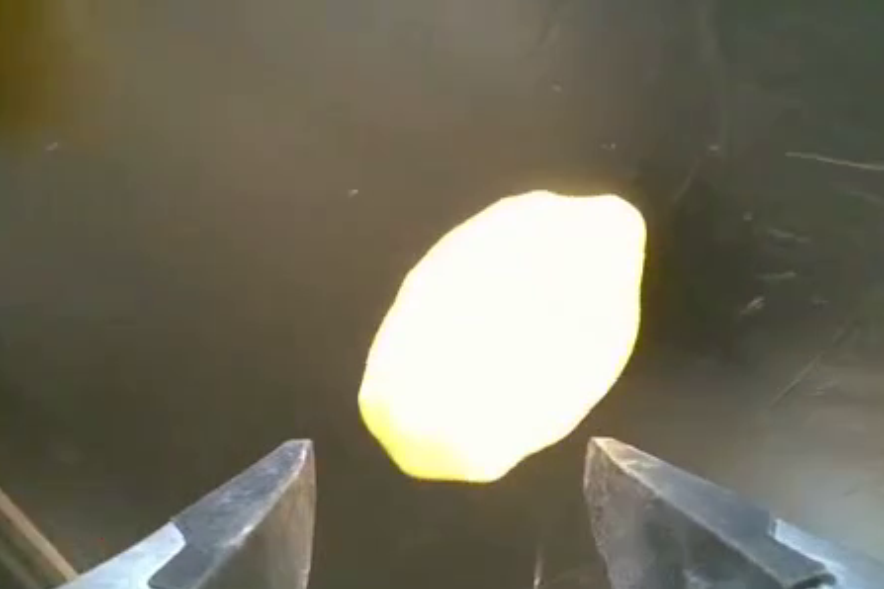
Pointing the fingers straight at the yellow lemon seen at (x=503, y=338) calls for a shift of 1.0 cm to the right and 1.3 cm up.
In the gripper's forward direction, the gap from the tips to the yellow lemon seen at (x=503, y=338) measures 2.8 cm.
